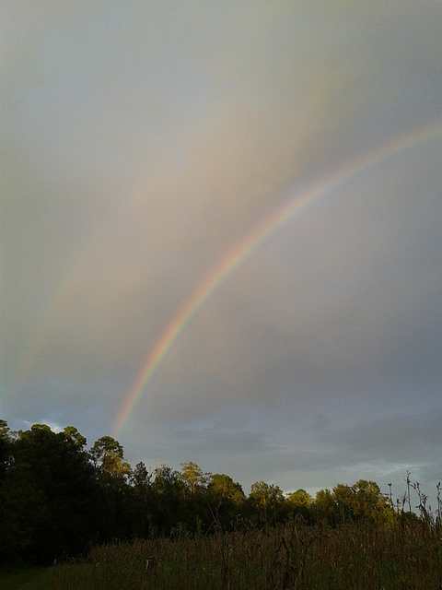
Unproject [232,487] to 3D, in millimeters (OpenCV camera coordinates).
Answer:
(1318, 21984, 59562)

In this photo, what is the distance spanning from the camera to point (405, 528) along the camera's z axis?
7.27 metres

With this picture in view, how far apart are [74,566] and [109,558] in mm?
6199

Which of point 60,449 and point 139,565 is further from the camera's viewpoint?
point 60,449

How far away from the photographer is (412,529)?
6.92m

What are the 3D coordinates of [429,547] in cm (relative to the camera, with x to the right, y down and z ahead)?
(245, 295, 610)

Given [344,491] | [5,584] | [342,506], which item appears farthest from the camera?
[344,491]

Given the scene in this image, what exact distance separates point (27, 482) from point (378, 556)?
3021cm

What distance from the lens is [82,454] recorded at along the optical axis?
39500 mm

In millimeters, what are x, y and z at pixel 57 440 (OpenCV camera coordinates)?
(-11910, 10568, 37906)

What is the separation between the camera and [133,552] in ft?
44.4

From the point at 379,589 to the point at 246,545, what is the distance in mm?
3116

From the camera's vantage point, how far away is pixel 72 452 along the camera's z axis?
3819cm

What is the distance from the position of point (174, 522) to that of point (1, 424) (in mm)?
15969

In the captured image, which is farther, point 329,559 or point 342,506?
point 342,506

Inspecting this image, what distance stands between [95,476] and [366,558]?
3873cm

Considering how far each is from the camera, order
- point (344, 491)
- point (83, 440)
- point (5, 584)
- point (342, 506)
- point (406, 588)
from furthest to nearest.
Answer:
point (83, 440)
point (344, 491)
point (5, 584)
point (342, 506)
point (406, 588)

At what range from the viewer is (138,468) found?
4706cm

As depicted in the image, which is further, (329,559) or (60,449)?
(60,449)

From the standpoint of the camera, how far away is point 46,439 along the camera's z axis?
37.5m

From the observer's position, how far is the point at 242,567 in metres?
7.53

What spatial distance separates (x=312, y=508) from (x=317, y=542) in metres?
2.57

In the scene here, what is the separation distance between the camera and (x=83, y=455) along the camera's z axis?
39375mm
